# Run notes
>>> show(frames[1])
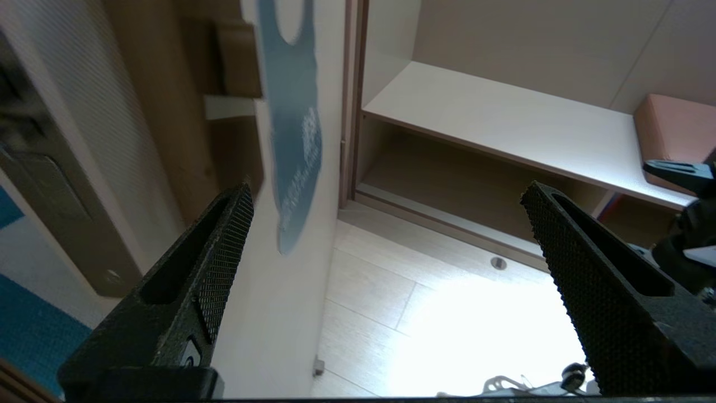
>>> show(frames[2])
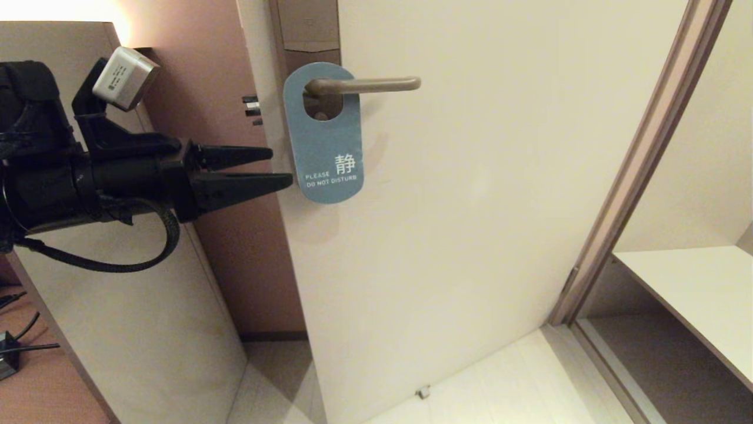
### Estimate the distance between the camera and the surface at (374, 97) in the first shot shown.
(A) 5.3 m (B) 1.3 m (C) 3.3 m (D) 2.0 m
(B) 1.3 m

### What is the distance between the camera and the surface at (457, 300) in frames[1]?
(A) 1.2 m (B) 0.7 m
(A) 1.2 m

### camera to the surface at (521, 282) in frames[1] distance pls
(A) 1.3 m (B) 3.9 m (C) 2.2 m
(A) 1.3 m

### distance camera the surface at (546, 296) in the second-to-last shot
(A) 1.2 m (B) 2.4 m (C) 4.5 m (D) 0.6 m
(A) 1.2 m

